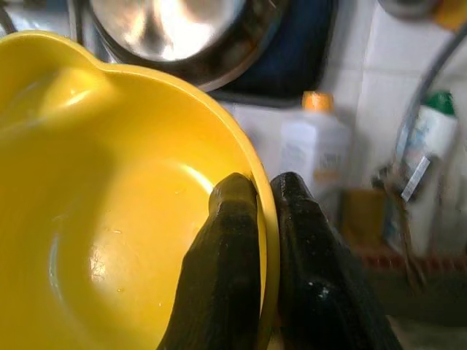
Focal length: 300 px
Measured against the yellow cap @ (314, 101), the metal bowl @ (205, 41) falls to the left in the image.
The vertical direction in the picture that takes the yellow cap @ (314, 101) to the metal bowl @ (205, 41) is up.
